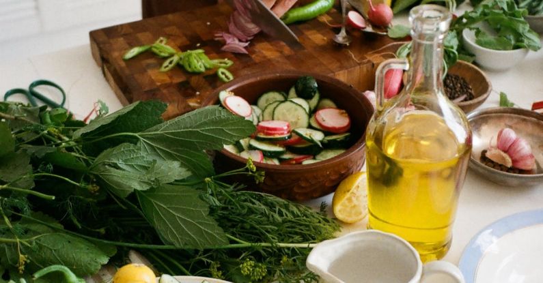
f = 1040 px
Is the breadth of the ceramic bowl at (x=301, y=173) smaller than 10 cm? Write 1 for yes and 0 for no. 0
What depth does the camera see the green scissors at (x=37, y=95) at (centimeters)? 168.9 cm.
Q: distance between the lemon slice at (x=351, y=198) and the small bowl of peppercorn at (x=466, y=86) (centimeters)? 35.9 cm.
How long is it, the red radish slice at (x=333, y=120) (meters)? 0.051 m.
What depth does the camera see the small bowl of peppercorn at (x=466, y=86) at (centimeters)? 163.3 cm.
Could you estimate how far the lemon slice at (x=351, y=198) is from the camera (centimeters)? 138.3 cm.
